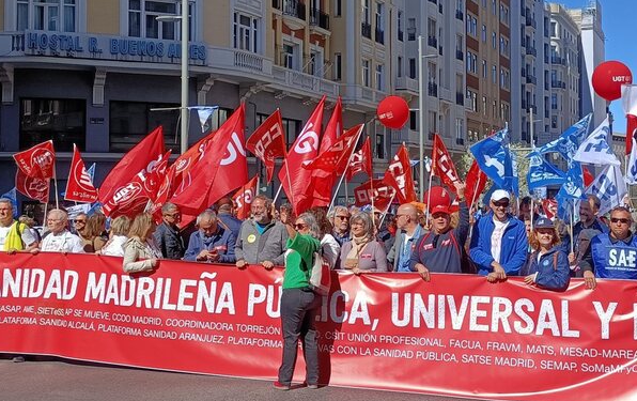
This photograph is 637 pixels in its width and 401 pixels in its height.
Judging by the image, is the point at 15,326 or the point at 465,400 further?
the point at 15,326

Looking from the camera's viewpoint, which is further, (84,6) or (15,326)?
(84,6)

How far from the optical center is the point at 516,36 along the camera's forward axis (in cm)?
7758

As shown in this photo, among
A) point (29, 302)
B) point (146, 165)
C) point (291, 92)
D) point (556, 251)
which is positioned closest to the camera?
point (556, 251)

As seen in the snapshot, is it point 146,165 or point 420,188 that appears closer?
point 146,165

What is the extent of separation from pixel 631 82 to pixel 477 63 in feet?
169

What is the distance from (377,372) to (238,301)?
1626 mm

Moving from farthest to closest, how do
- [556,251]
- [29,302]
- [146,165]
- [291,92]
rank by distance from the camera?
1. [291,92]
2. [146,165]
3. [29,302]
4. [556,251]

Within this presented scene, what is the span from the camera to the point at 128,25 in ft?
99.6

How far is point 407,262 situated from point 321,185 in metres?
3.26

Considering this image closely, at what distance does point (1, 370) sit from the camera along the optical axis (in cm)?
992

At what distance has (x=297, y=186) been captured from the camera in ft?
41.6

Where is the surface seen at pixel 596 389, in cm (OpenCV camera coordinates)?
(239, 162, 792)

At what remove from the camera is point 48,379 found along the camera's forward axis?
9385mm

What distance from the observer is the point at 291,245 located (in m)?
8.64

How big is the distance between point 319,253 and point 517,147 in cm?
5516

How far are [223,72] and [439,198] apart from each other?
15.6 metres

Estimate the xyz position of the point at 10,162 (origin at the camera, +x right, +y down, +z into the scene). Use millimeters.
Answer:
(-9730, -1230, 29839)

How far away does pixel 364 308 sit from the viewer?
8967mm

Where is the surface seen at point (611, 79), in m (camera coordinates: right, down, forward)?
(4.57, -1.88, 14.20)

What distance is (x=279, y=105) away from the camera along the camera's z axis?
36126mm

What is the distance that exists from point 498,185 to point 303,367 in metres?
3.99

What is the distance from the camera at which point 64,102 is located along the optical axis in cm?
3001
